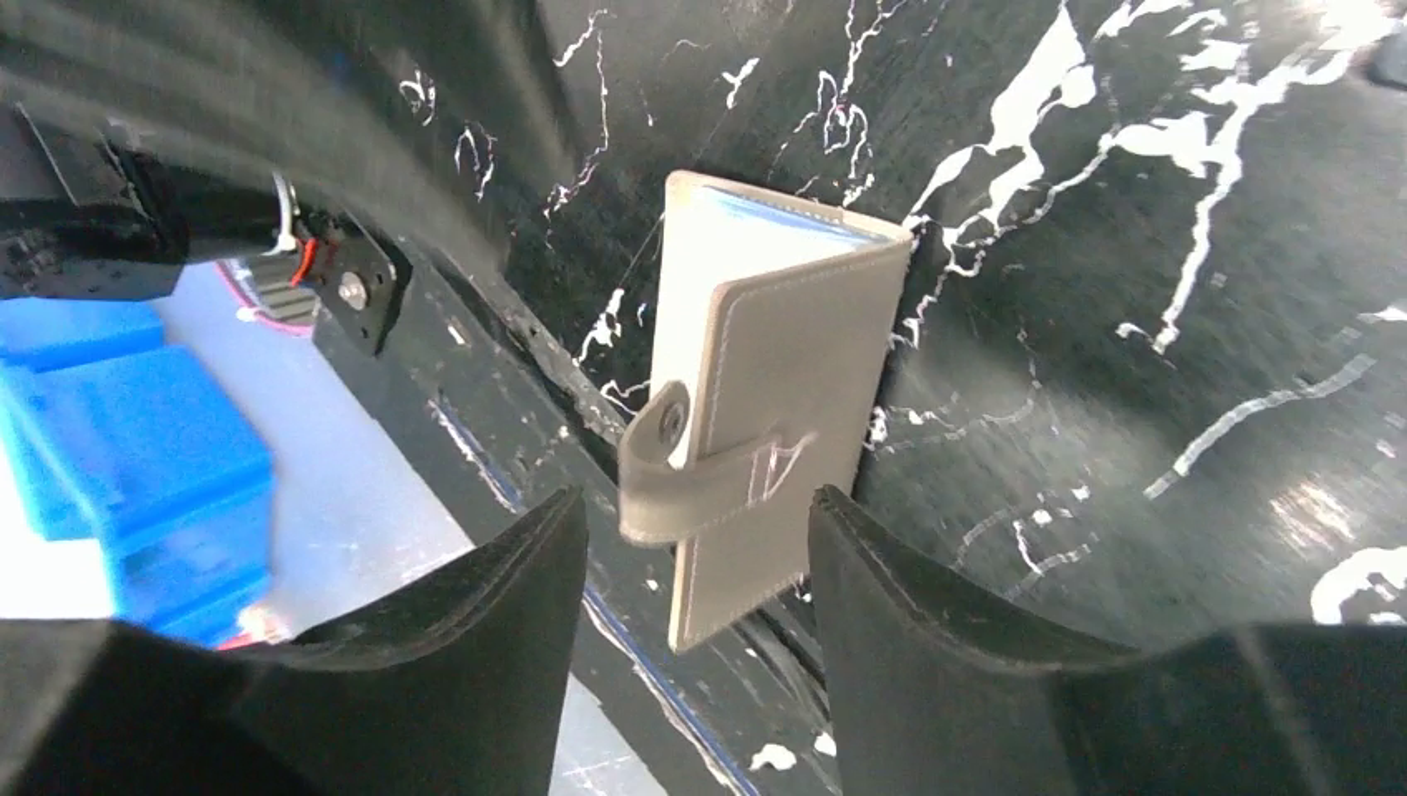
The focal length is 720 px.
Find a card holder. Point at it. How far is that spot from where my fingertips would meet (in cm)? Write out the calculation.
Where the fingertips would meet: pixel (695, 497), depth ~ 14.9 cm
Card holder: pixel (769, 422), depth ~ 17.7 cm
Forward = object depth - fingertip depth = 17.7 - 14.9 = 2.8 cm
Right of the fingertips ~ 1.8 cm
Down from the fingertips ~ -1.5 cm
Distance = sqrt(forward**2 + right**2 + down**2) = sqrt(2.8**2 + 1.8**2 + (-1.5)**2) = 3.7 cm
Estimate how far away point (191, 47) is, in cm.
9.6
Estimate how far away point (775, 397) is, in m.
0.17
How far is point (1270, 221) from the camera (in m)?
0.15
